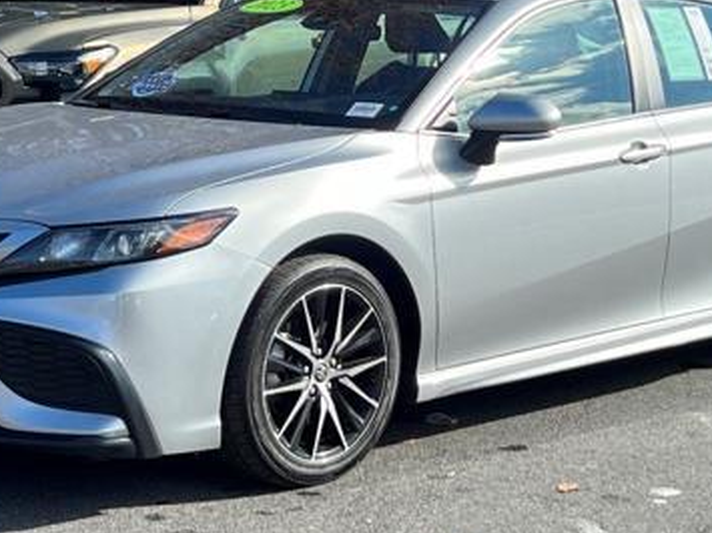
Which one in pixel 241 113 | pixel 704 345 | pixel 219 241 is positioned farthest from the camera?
pixel 704 345

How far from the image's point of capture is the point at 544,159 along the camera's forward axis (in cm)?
591

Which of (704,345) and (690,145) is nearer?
(690,145)

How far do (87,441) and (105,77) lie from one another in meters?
2.12

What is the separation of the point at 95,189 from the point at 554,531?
1.65 meters

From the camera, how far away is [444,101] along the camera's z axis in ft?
18.8

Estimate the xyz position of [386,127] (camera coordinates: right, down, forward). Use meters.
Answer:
(0.10, -0.45, 5.62)

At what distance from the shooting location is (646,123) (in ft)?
20.7

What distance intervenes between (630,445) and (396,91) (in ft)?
4.75

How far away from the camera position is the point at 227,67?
6.23 m

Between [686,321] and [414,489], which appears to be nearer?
[414,489]

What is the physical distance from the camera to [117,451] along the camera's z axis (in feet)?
16.0

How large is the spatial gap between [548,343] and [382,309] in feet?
2.73

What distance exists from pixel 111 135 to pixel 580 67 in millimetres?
1730

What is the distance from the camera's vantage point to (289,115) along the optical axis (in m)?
5.82

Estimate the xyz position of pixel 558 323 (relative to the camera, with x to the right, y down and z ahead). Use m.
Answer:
(0.70, 0.20, 6.02)

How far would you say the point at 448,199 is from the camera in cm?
560

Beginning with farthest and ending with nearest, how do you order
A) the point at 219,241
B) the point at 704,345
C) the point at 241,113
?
the point at 704,345
the point at 241,113
the point at 219,241

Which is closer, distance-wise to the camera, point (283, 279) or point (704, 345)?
point (283, 279)

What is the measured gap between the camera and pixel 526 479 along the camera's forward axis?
556 centimetres

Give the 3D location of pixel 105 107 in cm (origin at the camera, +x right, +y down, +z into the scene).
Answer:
(-89, -57, 622)

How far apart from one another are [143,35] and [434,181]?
373cm

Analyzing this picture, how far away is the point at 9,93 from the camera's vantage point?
8.34m
